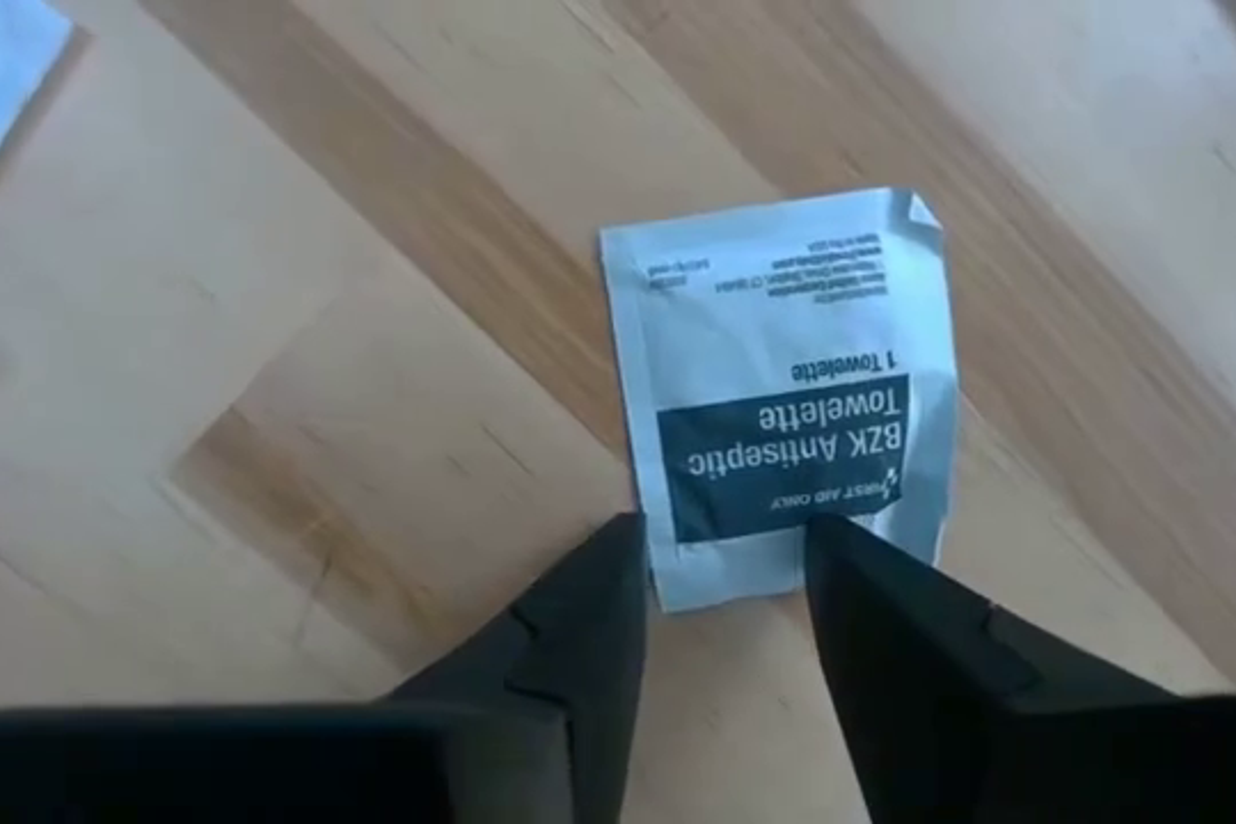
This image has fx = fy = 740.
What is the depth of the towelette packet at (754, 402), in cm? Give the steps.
Real size ≈ 4.3 cm
Edges: (627, 422), (957, 371)
Apparent size = √((957 - 627)² + (422 - 371)²) = 334 px
Distance from the camera = focal length × real size / apparent size = 740 × 4.3 / 334 = 9.5 cm
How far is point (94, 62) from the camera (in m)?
0.07
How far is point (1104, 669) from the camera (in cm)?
6.2
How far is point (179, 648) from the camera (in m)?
0.08
